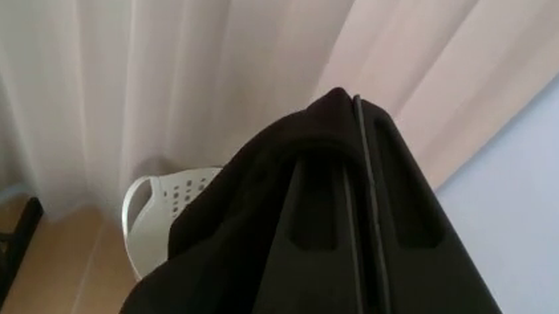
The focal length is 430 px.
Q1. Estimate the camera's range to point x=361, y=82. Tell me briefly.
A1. I'd estimate 81.3 centimetres.

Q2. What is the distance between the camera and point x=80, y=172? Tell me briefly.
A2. Depth: 121.4 centimetres.

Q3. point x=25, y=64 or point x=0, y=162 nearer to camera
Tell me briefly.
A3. Pretty sure it's point x=25, y=64.

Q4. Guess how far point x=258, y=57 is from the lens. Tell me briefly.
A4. About 79.6 centimetres from the camera.

